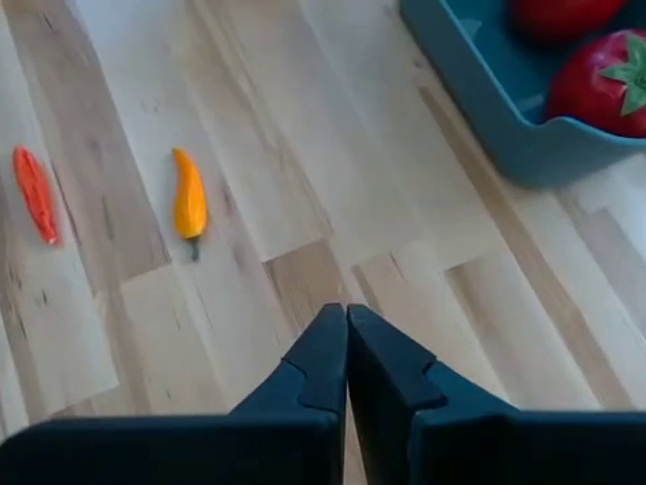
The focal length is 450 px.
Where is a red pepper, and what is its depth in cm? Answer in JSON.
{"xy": [33, 179], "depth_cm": 23.8}
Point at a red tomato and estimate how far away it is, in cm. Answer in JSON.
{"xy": [555, 21], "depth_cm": 26.1}
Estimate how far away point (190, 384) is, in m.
0.221
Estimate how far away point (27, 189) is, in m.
0.234
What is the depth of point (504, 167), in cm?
25.9
